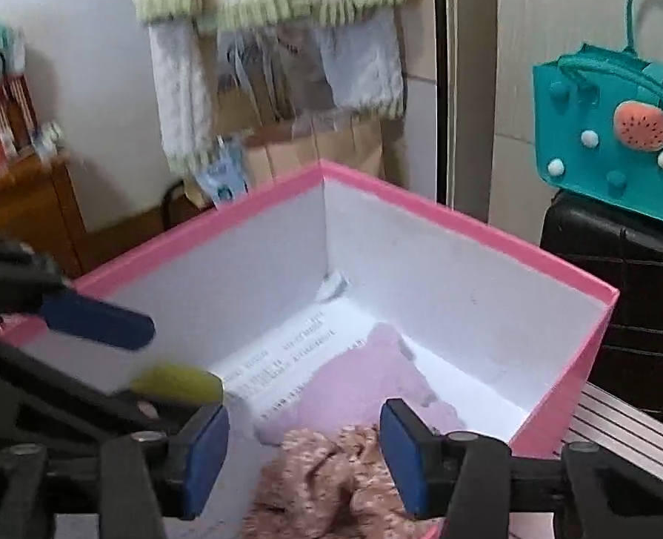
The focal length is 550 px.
The distance between the lens and the surface at (350, 148) is 126 cm.
For the surface at (312, 113) versus the surface at (279, 202), closer to the camera is the surface at (279, 202).
Measured from the camera, the surface at (15, 332) is 24 cm away.
The distance from the surface at (486, 76) to the surface at (279, 202) is 96 cm.
